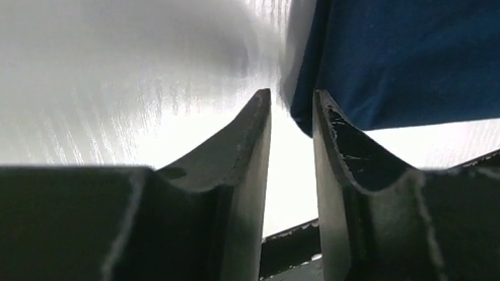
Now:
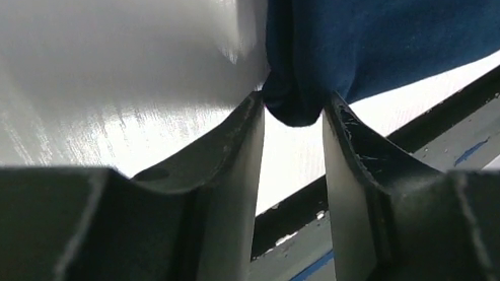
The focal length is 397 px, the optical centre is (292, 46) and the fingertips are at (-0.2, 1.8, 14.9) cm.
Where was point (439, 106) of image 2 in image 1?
[484, 161]
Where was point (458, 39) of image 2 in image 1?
[486, 90]
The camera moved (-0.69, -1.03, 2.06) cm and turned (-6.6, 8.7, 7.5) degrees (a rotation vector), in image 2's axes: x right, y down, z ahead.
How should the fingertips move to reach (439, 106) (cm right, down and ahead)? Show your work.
Match in image 1: (484, 161)
Lens distortion: small
Without the rotation = (484, 161) rotated by (6.6, -8.7, -7.5) degrees = (420, 88)
Disparity in x = 420 - 439 = -19 px
Pixels from centre = 420 - 292 = 128 px
Depth = (focal length × move right - pixels from centre × move ahead) / disparity = (397 × (-0.69) - 128 × 2.06) / (-19) = (-273.93 - 263.68) / (-19) = -537.61 / (-19) = 28.3 cm
Right of the camera = (x - centre x) × depth / focal length = (439 - 292) × 28.3 / 397 = 10.5 cm
Down from the camera = (y - centre y) × depth / focal length = (106 - 46) × 28.3 / 397 = 4.3 cm
From the fingertips = (right, down, depth) - fingertips = (10.5, 4.3, 28.3) - (-0.2, 1.8, 14.9) = (10.7, 2.5, 13.4) cm
Would the fingertips close on that exact spot? no
